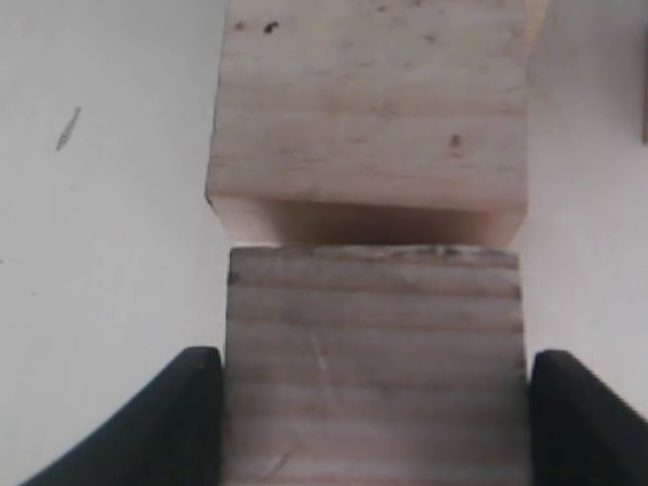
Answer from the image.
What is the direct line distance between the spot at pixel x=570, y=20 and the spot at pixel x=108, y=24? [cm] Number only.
13.7
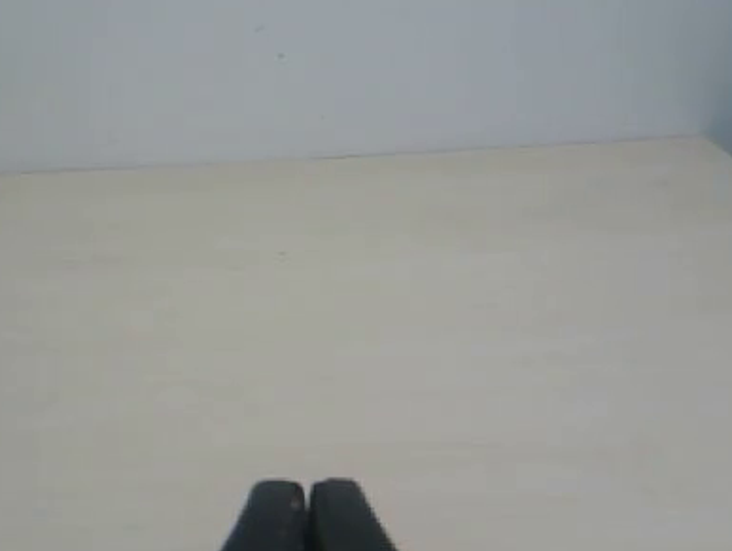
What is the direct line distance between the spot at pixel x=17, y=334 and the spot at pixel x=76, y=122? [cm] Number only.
20.3
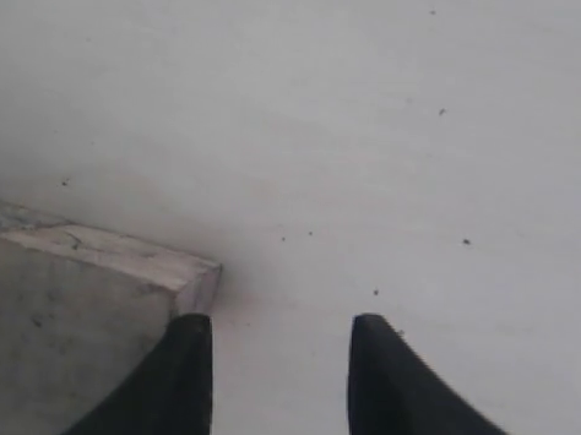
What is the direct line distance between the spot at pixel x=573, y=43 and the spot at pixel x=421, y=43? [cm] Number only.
3.5
